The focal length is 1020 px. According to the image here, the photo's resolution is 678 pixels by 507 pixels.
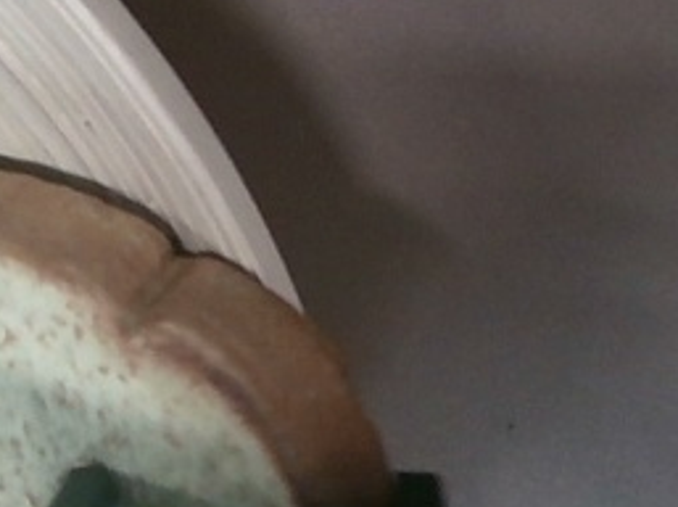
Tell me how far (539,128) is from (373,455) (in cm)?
6.1

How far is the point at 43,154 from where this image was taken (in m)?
0.160

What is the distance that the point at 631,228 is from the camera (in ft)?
0.575

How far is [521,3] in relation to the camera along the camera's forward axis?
161 millimetres

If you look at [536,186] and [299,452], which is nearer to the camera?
[299,452]

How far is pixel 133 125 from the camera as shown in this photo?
0.483 feet

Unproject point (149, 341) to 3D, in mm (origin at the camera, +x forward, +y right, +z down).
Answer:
(139, -26, 12)

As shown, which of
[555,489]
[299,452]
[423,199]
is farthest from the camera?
[555,489]

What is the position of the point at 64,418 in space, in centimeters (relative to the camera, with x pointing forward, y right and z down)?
(15.4, -4.1, 2.4)

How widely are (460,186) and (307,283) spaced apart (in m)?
0.037

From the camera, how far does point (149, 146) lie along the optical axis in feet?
0.486

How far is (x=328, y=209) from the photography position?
0.187m

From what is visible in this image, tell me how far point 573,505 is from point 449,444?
0.027 metres

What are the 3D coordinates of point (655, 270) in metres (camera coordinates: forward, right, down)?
(0.178, 0.055, 0.003)

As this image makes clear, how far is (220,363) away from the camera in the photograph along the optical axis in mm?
137

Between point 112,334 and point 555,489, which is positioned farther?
point 555,489

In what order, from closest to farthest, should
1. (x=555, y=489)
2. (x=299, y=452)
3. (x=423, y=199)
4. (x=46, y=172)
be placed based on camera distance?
1. (x=299, y=452)
2. (x=46, y=172)
3. (x=423, y=199)
4. (x=555, y=489)

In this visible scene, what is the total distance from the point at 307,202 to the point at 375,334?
0.098 feet

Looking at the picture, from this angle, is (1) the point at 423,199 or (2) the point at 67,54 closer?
(2) the point at 67,54

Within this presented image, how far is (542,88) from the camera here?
0.547ft

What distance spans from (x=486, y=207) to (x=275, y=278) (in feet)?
0.152

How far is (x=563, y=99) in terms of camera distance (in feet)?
0.548

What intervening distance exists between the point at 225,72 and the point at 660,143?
75 mm
